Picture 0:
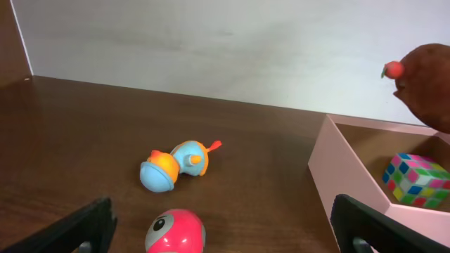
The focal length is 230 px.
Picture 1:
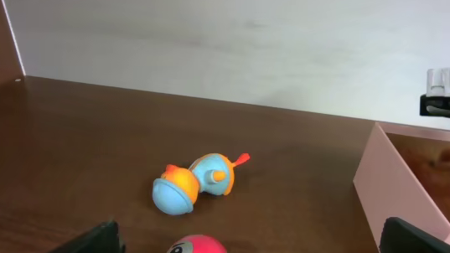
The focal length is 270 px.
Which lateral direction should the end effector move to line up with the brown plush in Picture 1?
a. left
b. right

b

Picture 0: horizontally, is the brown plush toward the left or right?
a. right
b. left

a

